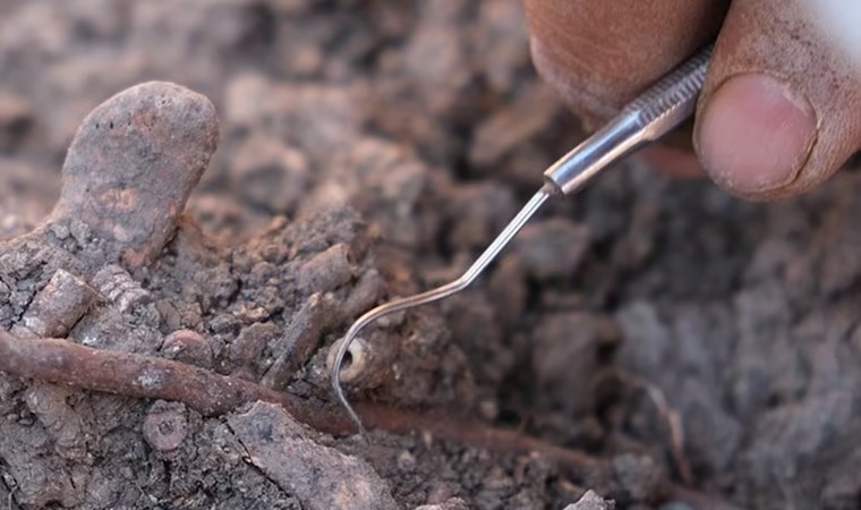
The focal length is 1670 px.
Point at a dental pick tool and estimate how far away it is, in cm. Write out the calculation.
Position in the image: (565, 180)
Opposite edges: (334, 374), (708, 58)
Size in the image = √((708 − 334)² + (374 − 58)²) = 490 px
Real size ≈ 5.5 cm
Distance from the camera = focal length × real size / size in the image = 1670 × 5.5 / 490 = 18.7 cm
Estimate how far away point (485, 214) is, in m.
0.234
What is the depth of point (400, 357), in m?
0.187
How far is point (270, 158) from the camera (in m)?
0.242
